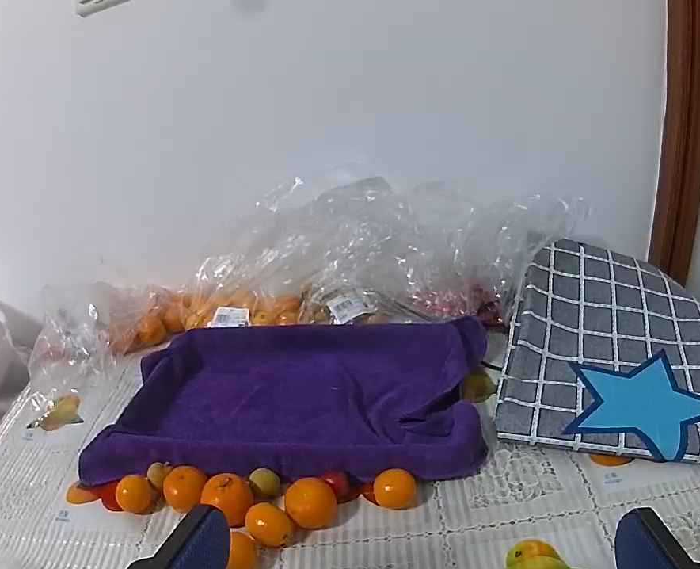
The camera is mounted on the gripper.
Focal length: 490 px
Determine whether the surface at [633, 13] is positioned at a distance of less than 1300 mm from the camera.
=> yes
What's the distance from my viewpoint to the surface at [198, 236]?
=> 713 mm
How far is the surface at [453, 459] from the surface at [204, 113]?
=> 553 mm
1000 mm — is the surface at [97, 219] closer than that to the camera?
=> yes
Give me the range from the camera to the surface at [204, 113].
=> 640 mm
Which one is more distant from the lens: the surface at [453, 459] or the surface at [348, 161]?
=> the surface at [348, 161]
